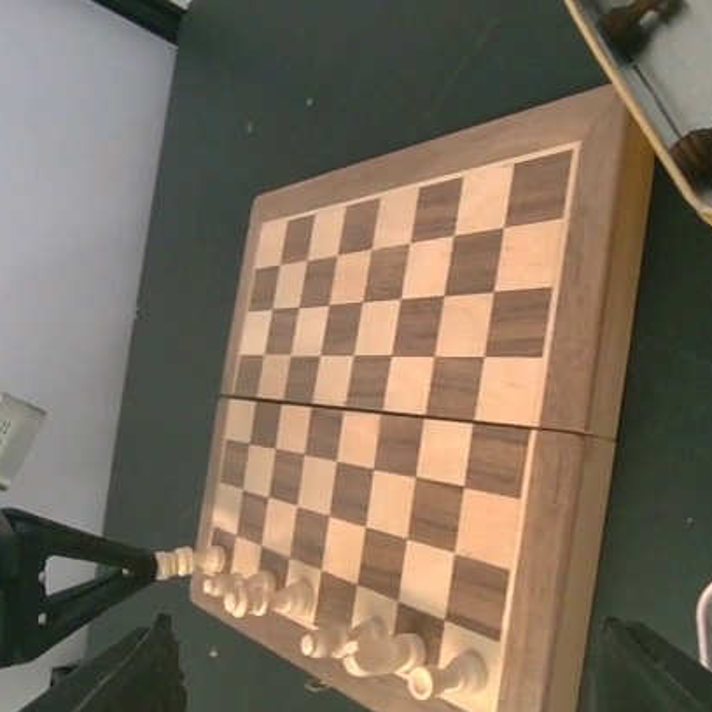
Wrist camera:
axial distance tip to the board at [418, 415]:
8.9 inches
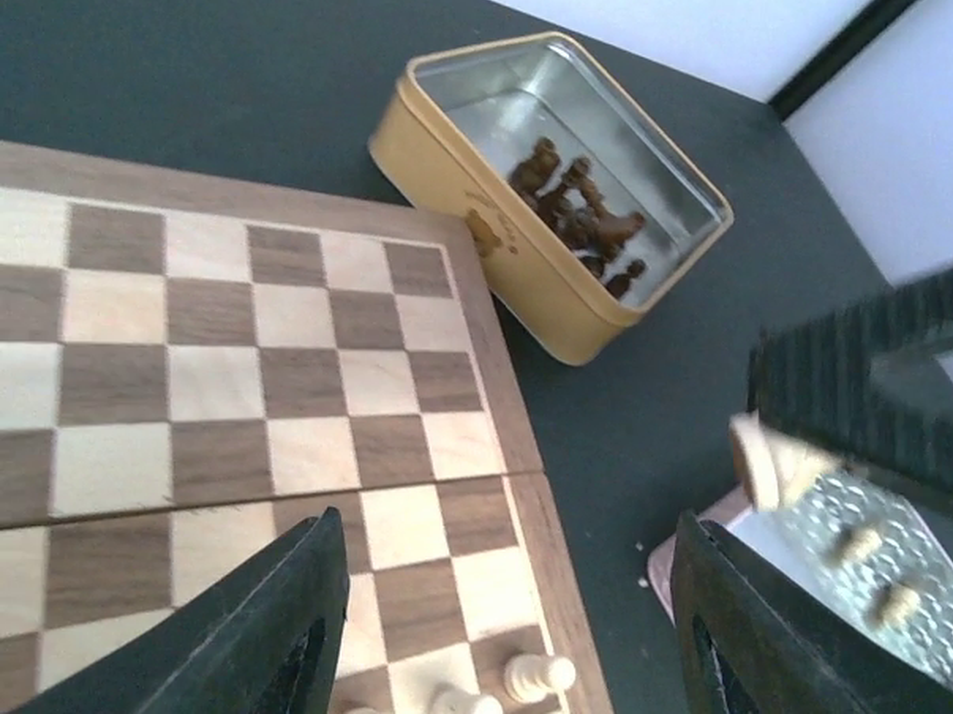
axial distance tip to the pale pawn at [531, 675]:
2.6 inches
